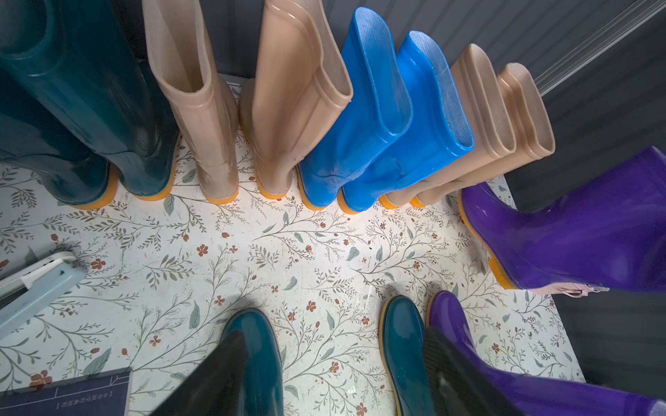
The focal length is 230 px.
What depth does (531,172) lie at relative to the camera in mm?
708

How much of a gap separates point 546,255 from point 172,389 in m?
0.594

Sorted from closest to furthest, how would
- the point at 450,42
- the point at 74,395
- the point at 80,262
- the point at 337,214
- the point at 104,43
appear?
1. the point at 104,43
2. the point at 74,395
3. the point at 80,262
4. the point at 337,214
5. the point at 450,42

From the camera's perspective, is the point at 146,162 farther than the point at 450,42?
No

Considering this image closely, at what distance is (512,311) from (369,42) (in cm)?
62.6

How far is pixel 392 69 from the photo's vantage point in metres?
0.254

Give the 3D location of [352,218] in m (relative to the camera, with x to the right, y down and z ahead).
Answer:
(0.040, 0.022, 0.484)

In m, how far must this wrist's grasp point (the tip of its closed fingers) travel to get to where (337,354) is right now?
0.341

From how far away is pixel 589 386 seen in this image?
0.258m

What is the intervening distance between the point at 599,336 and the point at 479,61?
710 mm

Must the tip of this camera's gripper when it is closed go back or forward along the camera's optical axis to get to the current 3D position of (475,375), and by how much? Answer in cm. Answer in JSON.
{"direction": "back", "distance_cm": 2.7}

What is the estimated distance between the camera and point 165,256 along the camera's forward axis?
0.349 metres

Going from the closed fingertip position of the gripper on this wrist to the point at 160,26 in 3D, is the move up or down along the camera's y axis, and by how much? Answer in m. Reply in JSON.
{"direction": "up", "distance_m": 0.174}

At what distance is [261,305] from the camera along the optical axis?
372mm

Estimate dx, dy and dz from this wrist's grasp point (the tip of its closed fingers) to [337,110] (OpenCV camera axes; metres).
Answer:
(0.005, -0.139, 0.131)

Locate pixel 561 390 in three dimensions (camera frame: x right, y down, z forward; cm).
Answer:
(26.8, 20.0, 27.2)

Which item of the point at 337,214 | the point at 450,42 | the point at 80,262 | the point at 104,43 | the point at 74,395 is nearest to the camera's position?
the point at 104,43

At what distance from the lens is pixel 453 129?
10.13 inches

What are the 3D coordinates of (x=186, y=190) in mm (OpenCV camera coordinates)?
(-244, -26, 389)

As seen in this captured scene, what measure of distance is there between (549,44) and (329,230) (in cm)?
68.8

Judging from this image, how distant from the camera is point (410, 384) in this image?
353 mm

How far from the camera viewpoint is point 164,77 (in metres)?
0.164

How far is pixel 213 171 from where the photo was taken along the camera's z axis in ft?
0.936

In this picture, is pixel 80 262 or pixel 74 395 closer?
pixel 74 395

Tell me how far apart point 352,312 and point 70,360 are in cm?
37.8

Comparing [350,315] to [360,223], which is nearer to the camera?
[350,315]

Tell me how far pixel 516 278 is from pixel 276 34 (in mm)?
548
